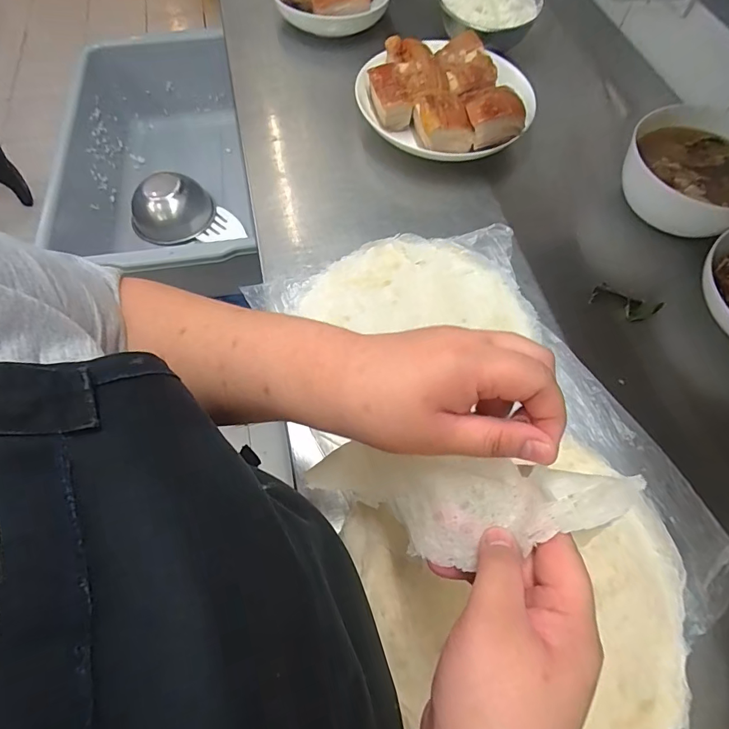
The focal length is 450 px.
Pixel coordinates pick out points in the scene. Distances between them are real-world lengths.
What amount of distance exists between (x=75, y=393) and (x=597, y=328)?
1.820 feet

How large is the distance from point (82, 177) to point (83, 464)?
86.3 cm

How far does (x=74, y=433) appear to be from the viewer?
0.552ft

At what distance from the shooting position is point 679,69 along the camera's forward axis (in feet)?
2.258

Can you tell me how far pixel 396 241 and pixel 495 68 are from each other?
1.053 feet

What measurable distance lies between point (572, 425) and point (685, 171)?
37.5cm

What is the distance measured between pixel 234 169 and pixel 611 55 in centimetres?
80.3

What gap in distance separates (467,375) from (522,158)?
1.794 feet

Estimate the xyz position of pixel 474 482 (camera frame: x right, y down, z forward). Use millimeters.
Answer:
(62, 66, 250)

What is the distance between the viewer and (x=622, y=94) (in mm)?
799

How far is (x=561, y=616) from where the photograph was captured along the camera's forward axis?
19.5 centimetres

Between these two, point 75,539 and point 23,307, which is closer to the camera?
point 75,539

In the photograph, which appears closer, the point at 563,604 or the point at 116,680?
the point at 116,680

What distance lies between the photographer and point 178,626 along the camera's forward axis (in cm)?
16.7

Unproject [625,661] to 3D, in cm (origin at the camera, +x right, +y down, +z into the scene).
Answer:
(19.7, 22.4, 33.7)

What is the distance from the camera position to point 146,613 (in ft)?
0.526

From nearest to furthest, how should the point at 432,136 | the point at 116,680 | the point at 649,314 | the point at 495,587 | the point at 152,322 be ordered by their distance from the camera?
the point at 116,680, the point at 495,587, the point at 152,322, the point at 649,314, the point at 432,136

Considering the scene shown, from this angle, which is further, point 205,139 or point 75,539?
point 205,139

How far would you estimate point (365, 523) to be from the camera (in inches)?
14.71

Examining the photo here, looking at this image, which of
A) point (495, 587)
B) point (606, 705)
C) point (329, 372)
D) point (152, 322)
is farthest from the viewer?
point (606, 705)

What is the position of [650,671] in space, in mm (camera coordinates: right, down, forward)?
(216, 231, 337)

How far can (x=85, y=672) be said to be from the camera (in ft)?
0.460

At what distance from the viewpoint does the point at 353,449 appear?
324 mm
